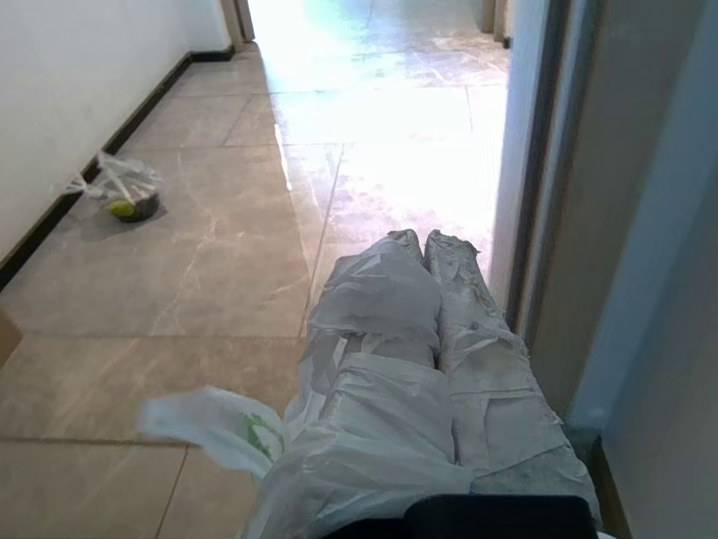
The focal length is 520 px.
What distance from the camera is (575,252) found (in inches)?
21.21

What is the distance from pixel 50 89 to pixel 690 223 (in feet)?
5.161

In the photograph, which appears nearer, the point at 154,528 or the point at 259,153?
the point at 154,528

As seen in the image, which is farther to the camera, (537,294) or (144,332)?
(144,332)

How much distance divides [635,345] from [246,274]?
33.34 inches

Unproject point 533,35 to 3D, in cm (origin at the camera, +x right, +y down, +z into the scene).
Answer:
(17.3, -23.3, 51.5)

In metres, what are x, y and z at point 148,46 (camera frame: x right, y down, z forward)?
(-0.780, -0.826, 1.964)

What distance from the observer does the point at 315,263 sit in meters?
1.232

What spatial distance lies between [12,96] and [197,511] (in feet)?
3.710

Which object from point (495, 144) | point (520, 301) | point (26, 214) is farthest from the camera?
point (495, 144)

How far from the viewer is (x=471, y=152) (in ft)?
5.058

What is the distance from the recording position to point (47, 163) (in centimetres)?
144.2

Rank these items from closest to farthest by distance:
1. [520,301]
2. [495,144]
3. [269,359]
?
[520,301]
[269,359]
[495,144]

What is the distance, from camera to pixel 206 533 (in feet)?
2.598

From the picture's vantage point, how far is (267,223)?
4.480ft

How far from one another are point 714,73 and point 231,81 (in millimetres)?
1949

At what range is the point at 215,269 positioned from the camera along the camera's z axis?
4.097 ft

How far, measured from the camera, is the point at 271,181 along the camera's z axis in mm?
1522

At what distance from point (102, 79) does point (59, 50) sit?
7.92 inches

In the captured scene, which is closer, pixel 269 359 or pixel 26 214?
pixel 269 359

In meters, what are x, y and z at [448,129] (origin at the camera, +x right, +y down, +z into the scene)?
(0.284, -0.443, 1.655)

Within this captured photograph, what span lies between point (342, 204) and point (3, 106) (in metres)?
0.857

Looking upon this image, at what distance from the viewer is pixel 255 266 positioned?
1241 mm
